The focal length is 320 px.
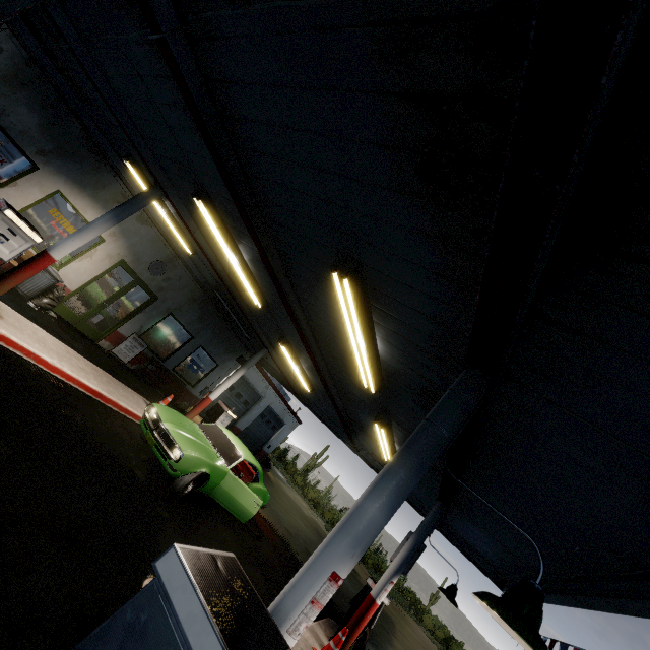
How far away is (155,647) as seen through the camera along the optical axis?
1390mm

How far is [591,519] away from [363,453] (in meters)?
9.37

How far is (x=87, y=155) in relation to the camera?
888cm

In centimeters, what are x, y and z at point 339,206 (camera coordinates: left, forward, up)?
(-14, 319, 116)

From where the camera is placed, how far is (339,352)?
21.0ft

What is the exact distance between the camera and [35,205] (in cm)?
862

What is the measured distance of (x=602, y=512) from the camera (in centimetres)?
344

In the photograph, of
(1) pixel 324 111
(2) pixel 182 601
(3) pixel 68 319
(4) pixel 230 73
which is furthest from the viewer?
(3) pixel 68 319

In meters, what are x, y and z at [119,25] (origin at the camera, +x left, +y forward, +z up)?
(2.52, 3.98, 3.67)

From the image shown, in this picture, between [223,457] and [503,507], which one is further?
[223,457]

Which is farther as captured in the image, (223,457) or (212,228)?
(223,457)

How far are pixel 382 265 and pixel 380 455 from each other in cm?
900

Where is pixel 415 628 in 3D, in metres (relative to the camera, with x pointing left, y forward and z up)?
(-8.67, 31.00, -28.92)

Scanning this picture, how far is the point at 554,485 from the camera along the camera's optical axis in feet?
12.5

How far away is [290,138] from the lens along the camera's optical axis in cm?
303

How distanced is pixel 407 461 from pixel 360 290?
200 cm

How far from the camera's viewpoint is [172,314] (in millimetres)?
12797

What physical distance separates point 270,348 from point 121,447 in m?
5.86

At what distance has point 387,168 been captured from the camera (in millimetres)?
2436

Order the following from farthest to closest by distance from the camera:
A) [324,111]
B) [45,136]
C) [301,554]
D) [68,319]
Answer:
1. [301,554]
2. [68,319]
3. [45,136]
4. [324,111]

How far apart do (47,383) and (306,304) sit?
5124 mm

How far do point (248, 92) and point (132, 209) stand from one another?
5.13m

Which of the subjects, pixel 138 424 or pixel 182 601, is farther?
pixel 138 424
